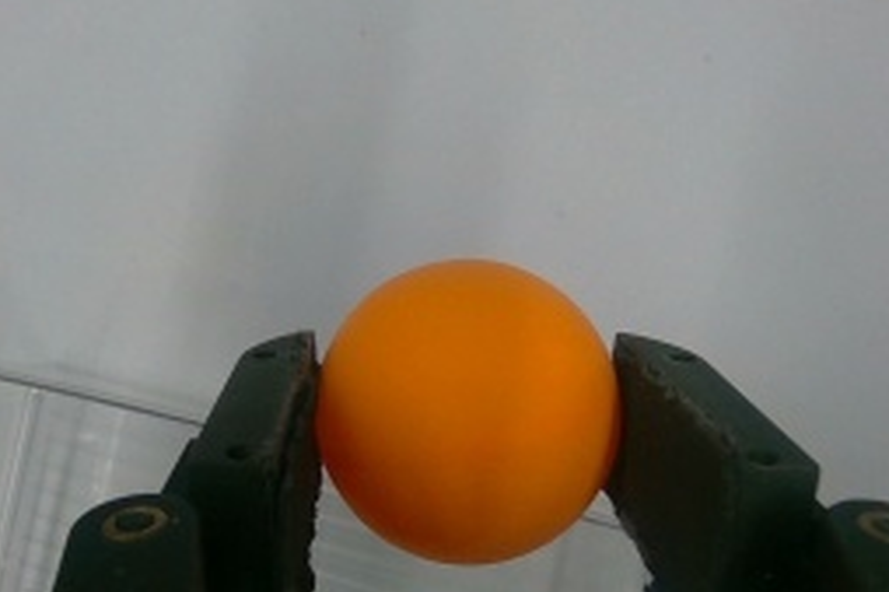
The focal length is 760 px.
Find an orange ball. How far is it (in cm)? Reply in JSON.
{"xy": [467, 408], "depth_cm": 7.9}
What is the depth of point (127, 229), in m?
0.313
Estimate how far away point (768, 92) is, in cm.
25.9
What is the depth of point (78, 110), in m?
0.323
